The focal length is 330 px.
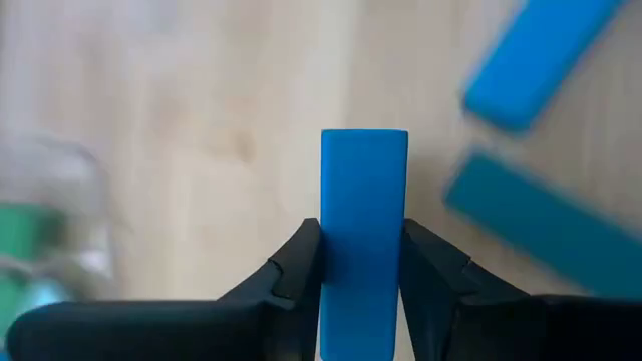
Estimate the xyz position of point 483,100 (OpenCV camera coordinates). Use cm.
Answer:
(5.9, -3.1, 11.9)

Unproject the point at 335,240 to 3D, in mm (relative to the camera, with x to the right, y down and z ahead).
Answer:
(4, 17, 97)

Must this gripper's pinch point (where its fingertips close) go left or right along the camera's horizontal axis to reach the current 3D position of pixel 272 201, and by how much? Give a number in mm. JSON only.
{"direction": "left", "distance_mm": 36}

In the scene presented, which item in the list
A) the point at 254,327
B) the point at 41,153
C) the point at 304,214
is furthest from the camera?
the point at 41,153

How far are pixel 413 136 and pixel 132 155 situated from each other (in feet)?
0.545

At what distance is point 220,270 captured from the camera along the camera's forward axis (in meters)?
0.175

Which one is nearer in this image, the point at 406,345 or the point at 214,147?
the point at 406,345

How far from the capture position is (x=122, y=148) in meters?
0.201

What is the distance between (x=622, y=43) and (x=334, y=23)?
4.40 inches

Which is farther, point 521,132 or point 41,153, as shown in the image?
point 41,153

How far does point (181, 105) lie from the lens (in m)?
0.185

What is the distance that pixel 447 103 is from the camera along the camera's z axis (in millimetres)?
136

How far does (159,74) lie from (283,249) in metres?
0.161

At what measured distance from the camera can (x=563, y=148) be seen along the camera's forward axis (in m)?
0.122

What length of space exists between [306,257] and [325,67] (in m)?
0.107

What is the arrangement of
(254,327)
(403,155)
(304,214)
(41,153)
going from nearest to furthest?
(254,327) → (403,155) → (304,214) → (41,153)

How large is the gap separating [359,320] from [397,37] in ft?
0.385

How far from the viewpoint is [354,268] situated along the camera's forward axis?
0.099 metres

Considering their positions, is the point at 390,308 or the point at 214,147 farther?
the point at 214,147

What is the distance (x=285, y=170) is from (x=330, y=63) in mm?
56

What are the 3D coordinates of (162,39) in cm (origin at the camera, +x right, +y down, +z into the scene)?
(-9.6, -8.6, 19.1)

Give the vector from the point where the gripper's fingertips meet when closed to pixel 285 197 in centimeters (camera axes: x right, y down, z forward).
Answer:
(-2.9, -1.3, 5.2)

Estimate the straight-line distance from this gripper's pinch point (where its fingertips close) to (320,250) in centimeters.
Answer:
2.5

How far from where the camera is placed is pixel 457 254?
7.8 centimetres

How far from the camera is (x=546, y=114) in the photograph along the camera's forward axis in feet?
0.406

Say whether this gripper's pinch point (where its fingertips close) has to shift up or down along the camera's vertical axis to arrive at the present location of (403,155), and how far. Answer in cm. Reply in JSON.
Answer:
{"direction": "up", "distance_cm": 2.7}

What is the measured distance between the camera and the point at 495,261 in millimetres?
130
